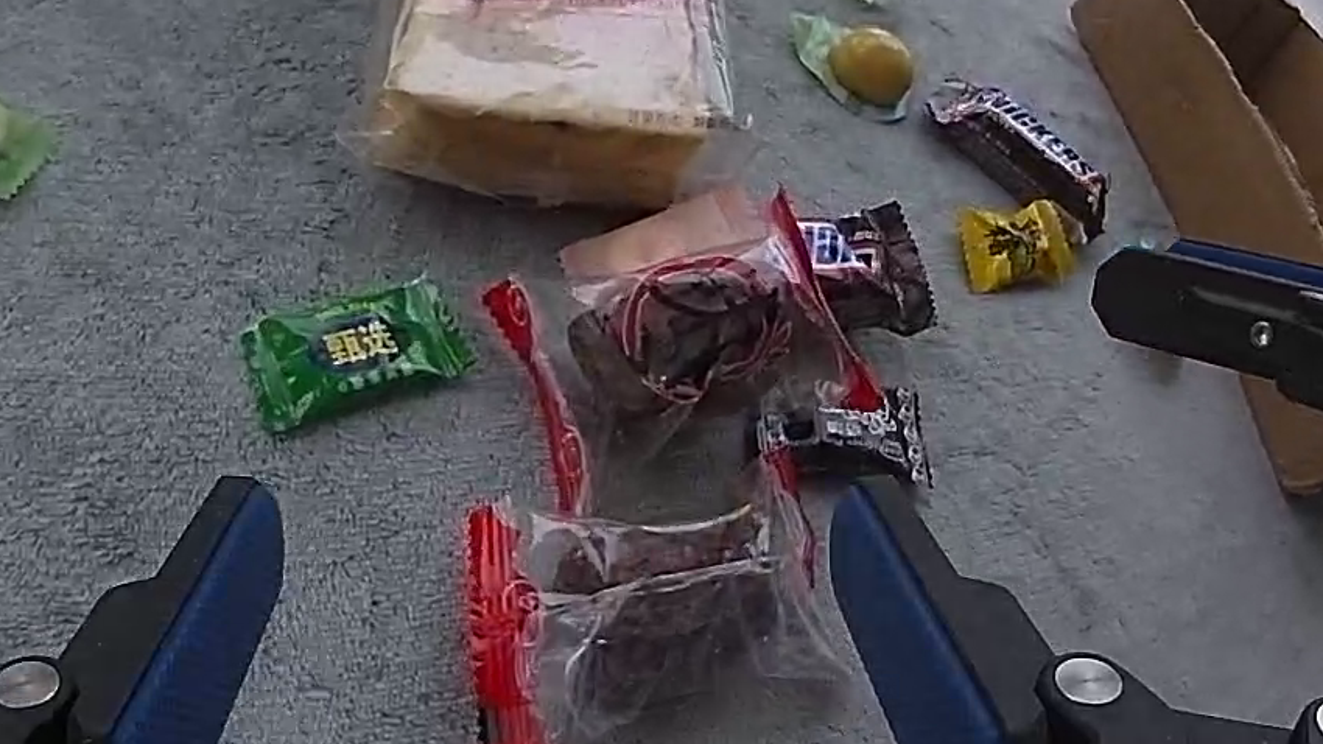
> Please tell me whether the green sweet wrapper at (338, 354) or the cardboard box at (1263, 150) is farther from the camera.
The cardboard box.
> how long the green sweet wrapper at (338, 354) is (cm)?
5 cm.
